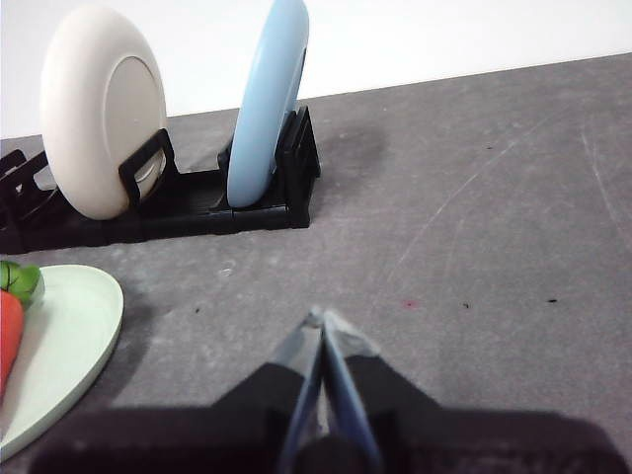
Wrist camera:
Out of the point at <478, 108> and the point at <323, 215>, which one is the farther away? Reply in plain English.
The point at <478, 108>, I'd say.
For this image, determine the depth of the point at <550, 408>. Reply in plain English.
Looks like 9 inches.
distance from the point at <323, 215> to the point at <550, 408>? Reply in plain English.
approx 10 inches
the point at <220, 36> vs the point at <479, 316>, which is further away
Reply in plain English.
That would be the point at <220, 36>.
What depth does the camera see the point at <358, 36> at? Reply in plain English.
The depth is 27 inches.
i need the depth for the point at <23, 388>
Reply in plain English.
I'd say 12 inches.
How far are the point at <358, 36> and the point at <23, 388> from each other? Reply in plain English.
Roughly 24 inches in a straight line.
